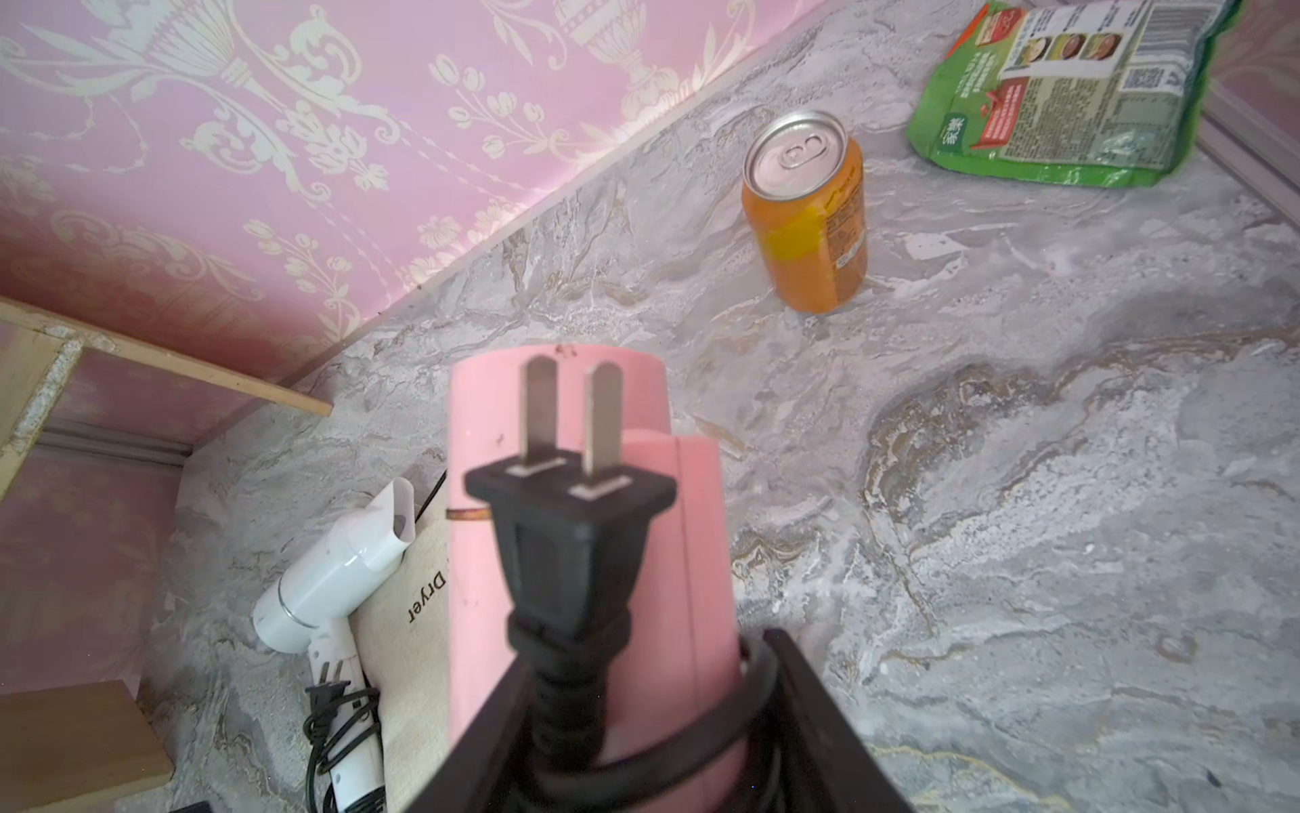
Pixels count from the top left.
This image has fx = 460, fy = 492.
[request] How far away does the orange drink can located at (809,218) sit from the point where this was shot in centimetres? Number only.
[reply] 24.0
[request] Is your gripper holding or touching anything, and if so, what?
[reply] No gripper fingers can be clearly seen, but a pink object with a black cord and two-pin plug is right in front of the camera, so it may be held.
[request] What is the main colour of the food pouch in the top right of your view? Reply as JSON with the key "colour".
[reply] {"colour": "green"}
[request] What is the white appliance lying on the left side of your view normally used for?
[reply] It is a hair dryer, normally used to dry hair by blowing warm air.
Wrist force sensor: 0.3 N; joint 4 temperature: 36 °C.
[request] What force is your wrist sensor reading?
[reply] The wrist force sensor is reading 0.3 N.
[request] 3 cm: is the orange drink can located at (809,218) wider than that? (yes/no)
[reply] yes
